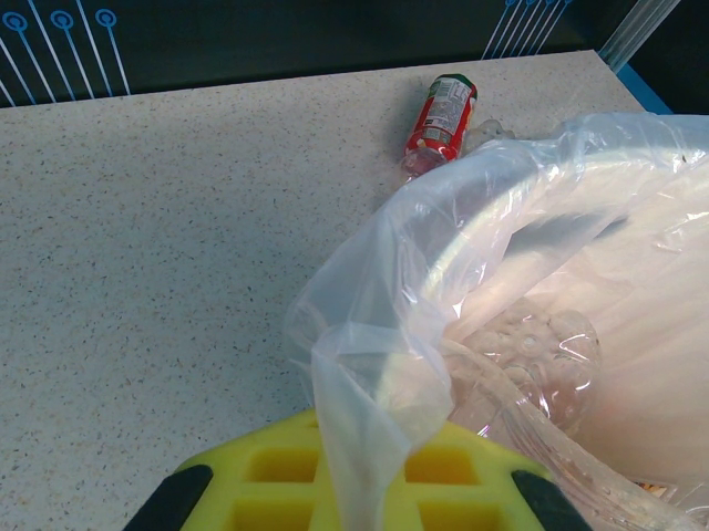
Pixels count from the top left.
[request] Which is closer to where the photo was taken from, the surface at (201, 87) or the surface at (543, 16)?
[reply] The surface at (201, 87) is closer.
[request] The surface at (76, 48) nearer to the lens than the surface at (512, 488)? Write 1 for yes and 0 for no.
[reply] 0
[request] is the surface at (451, 143) further away than 9 in from cam
Write 1 for yes and 0 for no.
[reply] 1
[request] Quick one: depth of the surface at (18, 370)? Round it.
[reply] Close to 13 in.
[request] Give an estimate of the distance between the surface at (451, 143) and the surface at (10, 341). Round it.
[reply] Looks like 17 in.
[request] The surface at (10, 341) is how far from the camera? Round it.
[reply] It's about 13 in away.
[request] In three-dimensional space, how far apart are the surface at (512, 488) and the surface at (543, 16)? Round it.
[reply] Around 29 in.
